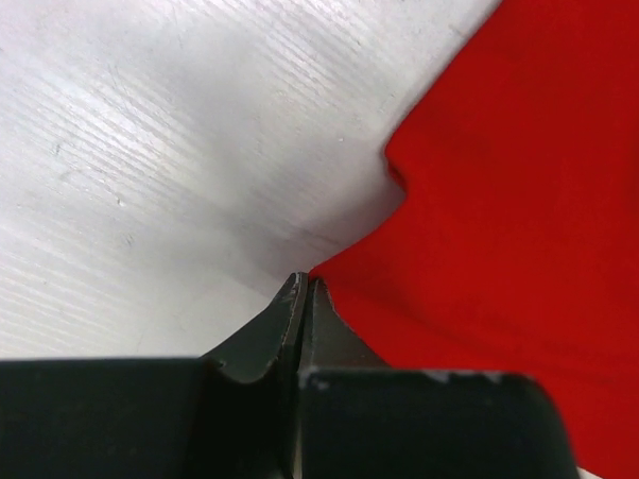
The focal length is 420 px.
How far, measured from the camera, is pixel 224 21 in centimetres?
12.9

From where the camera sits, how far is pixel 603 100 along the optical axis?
0.159 metres

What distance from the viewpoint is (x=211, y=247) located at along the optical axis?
16.1cm

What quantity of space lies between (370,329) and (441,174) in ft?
0.236

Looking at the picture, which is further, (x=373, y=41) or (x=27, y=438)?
(x=373, y=41)

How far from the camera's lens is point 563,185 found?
16.8 cm

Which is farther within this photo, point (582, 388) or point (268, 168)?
point (582, 388)

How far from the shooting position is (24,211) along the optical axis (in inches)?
5.61

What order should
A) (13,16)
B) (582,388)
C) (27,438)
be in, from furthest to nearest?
(582,388), (13,16), (27,438)

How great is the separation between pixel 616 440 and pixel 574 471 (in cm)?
29.3

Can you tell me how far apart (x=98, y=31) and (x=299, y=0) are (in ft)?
0.204

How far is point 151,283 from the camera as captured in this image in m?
0.162

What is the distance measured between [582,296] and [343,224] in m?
0.124

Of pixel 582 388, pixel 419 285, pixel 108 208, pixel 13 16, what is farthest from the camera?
pixel 582 388

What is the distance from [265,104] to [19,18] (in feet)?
0.243

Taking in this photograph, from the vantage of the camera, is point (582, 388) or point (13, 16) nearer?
point (13, 16)

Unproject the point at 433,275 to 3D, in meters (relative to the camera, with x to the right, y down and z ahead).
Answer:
(0.047, 0.015, 0.173)

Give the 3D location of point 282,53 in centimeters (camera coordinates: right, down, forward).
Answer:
(-1.2, -6.1, 13.6)

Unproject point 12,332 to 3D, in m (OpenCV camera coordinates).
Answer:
(-0.119, 0.036, 0.160)

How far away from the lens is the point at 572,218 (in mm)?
176

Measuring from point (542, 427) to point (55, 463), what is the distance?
1.37 inches

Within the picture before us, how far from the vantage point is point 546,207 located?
17.1 cm

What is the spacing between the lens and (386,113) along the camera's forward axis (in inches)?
5.96
